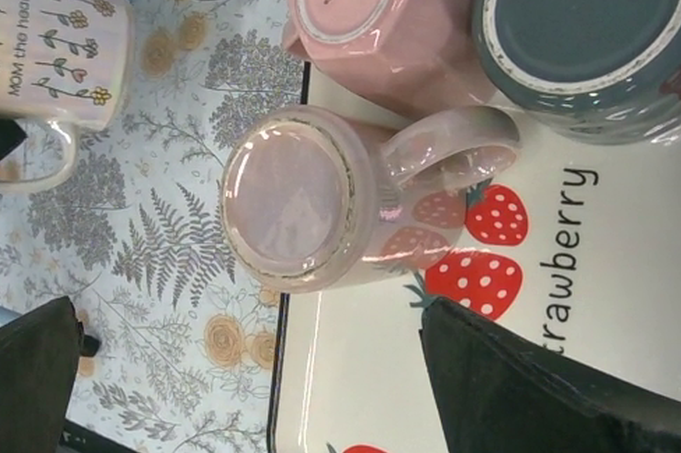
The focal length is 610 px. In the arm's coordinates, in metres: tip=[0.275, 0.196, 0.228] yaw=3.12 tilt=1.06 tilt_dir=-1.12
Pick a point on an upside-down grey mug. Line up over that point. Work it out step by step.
Upside-down grey mug: at (603, 3)
Where the gripper would land: (516, 270)
Error right in the image ≈ 0.057 m
Error up in the image ≈ 0.101 m
Image right, in the arm's axes = (cos(yaw), sin(yaw)) = (cos(3.12), sin(3.12)) = (-1.000, 0.022)
Image up, in the arm's axes = (-sin(yaw), cos(yaw)) = (-0.022, -1.000)
Move = error right × image right + error up × image up = 0.057 × (-1.000, 0.022) + 0.101 × (-0.022, -1.000) = (-0.059, -0.100) m
Goal = tip + move = (0.275, 0.196) + (-0.059, -0.100) = (0.216, 0.096) m
Length of the move = √((-0.059)² + (-0.100)²) = 0.116 m
Lined up already (within 0.02 m)? 0.116 ≥ 0.02, so no
